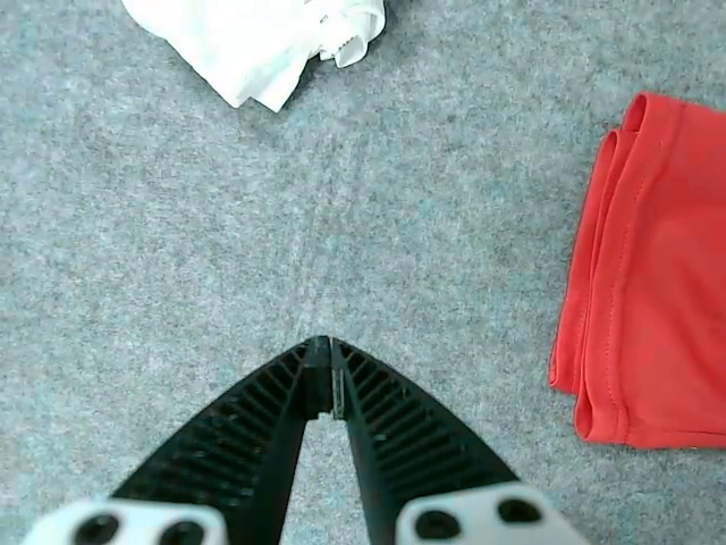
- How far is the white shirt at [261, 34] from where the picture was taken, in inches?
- Depth: 8.9 inches.
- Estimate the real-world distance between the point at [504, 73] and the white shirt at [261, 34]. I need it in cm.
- 11.2 centimetres
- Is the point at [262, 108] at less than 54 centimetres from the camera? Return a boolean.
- True
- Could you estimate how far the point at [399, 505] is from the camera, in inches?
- Close to 3.1 inches.
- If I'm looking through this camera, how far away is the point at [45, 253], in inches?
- It's roughly 10.4 inches from the lens.
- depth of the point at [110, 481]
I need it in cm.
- Close to 27.1 centimetres.
